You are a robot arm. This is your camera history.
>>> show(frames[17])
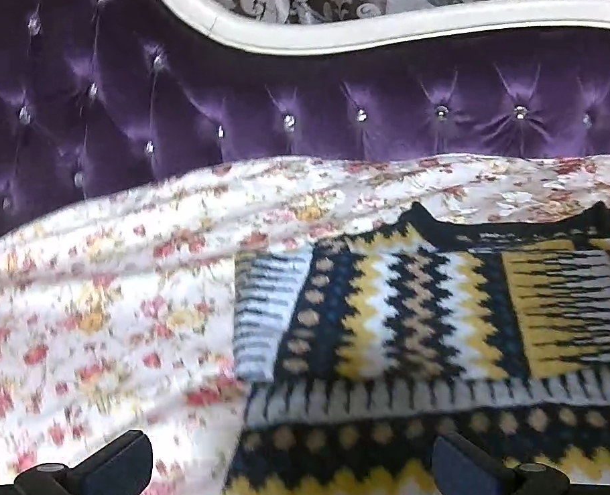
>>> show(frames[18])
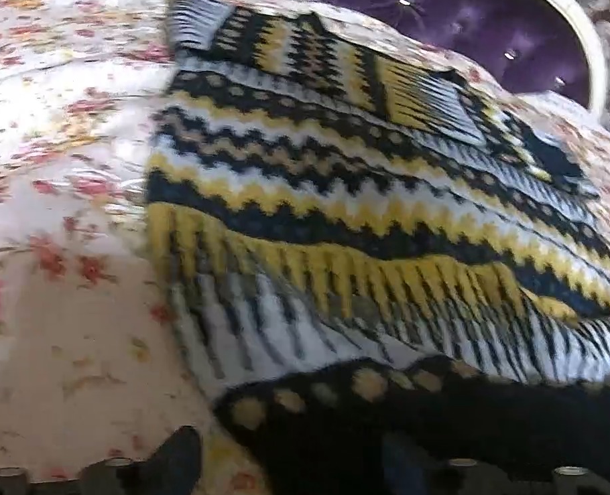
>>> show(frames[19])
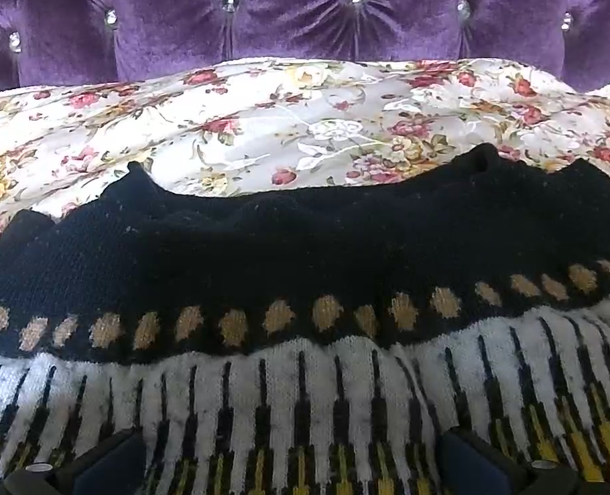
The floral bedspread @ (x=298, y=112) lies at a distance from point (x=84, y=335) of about 18.8 centimetres.
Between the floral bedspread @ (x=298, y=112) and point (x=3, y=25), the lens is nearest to the floral bedspread @ (x=298, y=112).
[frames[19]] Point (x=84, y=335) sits 14.8 centimetres from the camera.
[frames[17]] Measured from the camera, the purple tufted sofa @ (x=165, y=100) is 60.7 centimetres away.
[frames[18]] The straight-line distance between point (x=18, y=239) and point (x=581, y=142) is 73.4 centimetres.
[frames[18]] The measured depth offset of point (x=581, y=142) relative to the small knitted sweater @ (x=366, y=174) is 37.7 centimetres.
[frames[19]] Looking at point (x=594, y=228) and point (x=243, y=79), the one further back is point (x=243, y=79).
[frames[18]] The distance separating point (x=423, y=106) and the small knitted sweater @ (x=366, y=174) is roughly 15.3 centimetres.
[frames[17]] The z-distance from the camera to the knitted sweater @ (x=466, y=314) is 29.1 centimetres.
